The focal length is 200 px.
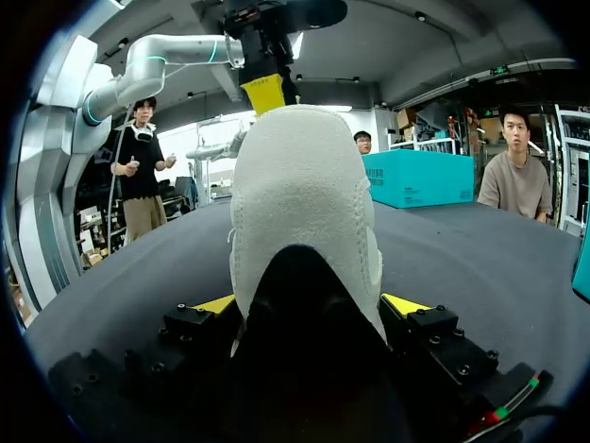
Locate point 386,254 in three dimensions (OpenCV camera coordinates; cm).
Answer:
(10.4, 3.8, 20.8)

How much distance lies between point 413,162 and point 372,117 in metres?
5.301

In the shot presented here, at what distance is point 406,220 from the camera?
321 millimetres

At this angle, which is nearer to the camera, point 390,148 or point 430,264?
point 430,264

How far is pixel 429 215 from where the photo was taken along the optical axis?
33.2 cm

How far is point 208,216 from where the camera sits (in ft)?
1.850

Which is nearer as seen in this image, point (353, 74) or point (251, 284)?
point (251, 284)

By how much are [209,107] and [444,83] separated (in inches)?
218.38

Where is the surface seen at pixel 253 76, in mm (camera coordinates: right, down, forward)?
(-31, -99, 108)

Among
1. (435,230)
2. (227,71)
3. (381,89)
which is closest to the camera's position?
(435,230)

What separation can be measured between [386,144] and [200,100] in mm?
5167

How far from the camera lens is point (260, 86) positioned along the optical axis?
11.2 cm

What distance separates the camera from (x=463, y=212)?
1.070 feet

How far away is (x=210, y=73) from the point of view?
324.5 cm

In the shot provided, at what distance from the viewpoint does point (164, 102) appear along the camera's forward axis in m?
3.846

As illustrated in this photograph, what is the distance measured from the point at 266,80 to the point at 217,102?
5.542 metres

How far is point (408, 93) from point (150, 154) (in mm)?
4970

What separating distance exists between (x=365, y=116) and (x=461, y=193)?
207.45 inches

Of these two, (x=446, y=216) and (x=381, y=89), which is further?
(x=381, y=89)

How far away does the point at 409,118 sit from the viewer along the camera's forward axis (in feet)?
12.418

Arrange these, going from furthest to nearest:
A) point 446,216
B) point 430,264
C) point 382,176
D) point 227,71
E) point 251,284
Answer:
point 227,71
point 382,176
point 446,216
point 430,264
point 251,284

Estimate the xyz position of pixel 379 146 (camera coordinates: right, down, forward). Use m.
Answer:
(2.179, -1.992, 4.645)

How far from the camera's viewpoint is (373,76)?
390.2 centimetres
